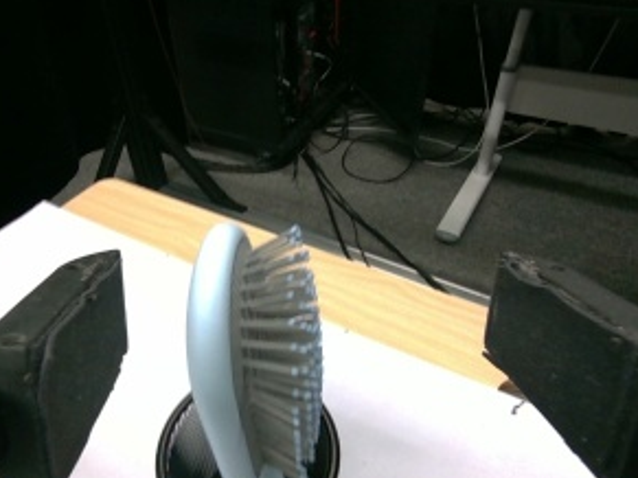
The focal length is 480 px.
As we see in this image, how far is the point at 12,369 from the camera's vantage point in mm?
59

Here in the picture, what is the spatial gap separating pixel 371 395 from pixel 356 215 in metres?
1.198

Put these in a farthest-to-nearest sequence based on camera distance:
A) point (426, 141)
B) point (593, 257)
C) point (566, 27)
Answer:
point (426, 141) → point (566, 27) → point (593, 257)

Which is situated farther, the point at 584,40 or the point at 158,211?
the point at 584,40

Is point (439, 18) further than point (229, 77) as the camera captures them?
Yes

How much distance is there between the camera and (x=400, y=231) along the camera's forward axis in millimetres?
1514

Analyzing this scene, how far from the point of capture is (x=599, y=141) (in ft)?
6.185

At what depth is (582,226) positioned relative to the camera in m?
1.525

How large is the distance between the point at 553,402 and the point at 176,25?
5.126ft

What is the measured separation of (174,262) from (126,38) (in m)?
1.068

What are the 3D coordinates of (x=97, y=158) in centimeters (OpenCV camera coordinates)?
(-79.8, -29.0, 164.0)

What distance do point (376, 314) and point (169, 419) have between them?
0.246 metres

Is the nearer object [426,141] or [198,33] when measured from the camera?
[198,33]

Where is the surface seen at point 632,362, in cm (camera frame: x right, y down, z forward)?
(4.2, 1.7, 6.9)

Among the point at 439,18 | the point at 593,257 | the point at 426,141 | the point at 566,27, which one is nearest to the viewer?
the point at 593,257

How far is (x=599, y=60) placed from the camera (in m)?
1.595

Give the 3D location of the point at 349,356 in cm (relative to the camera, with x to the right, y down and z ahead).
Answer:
(2.4, 9.4, 38.6)

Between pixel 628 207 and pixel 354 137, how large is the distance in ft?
3.080

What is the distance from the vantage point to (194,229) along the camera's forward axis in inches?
21.16

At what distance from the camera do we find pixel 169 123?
5.267 feet

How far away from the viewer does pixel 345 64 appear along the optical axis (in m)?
1.927

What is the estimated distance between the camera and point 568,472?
1.059ft

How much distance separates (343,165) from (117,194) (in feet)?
4.144
